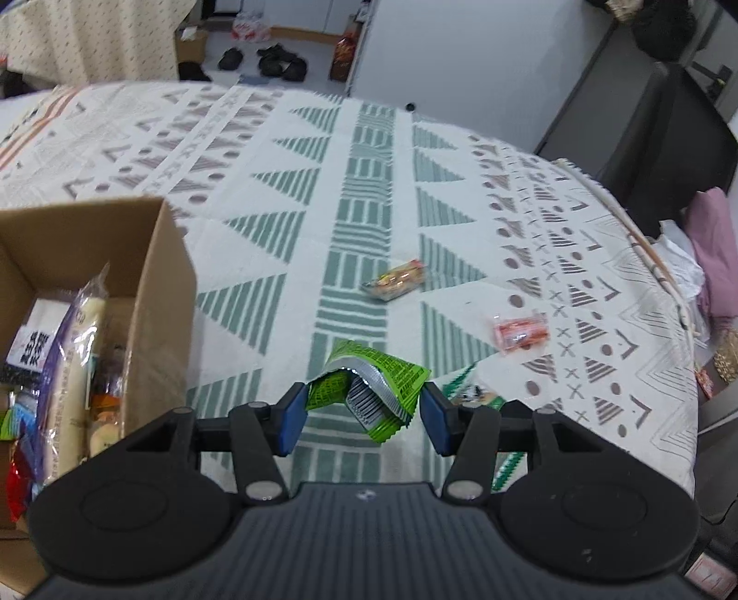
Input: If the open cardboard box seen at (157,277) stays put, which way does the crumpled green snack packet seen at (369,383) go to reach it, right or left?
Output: left
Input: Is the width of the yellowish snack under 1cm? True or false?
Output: false
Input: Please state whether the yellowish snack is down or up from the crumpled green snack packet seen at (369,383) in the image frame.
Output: up
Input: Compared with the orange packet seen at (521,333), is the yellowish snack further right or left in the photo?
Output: left
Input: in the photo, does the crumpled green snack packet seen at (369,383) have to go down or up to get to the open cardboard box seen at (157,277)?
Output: up
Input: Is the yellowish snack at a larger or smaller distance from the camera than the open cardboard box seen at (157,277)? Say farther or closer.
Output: farther
